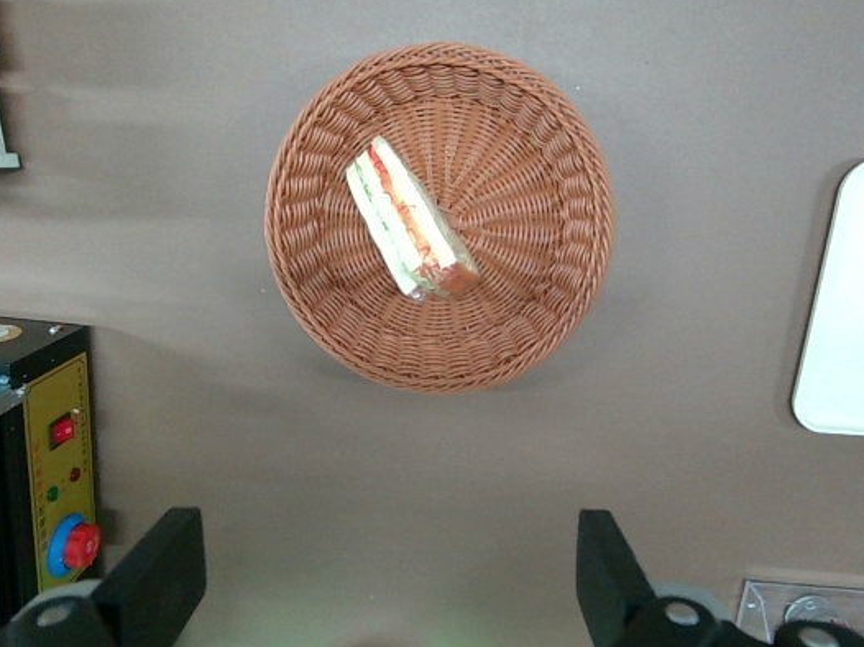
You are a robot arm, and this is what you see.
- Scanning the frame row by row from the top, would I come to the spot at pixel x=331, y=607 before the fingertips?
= no
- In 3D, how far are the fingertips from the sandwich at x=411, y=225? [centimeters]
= 34.9
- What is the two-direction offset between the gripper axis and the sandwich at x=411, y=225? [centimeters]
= left by 1.0, up by 6.6
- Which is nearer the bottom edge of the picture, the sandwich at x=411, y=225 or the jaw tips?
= the jaw tips
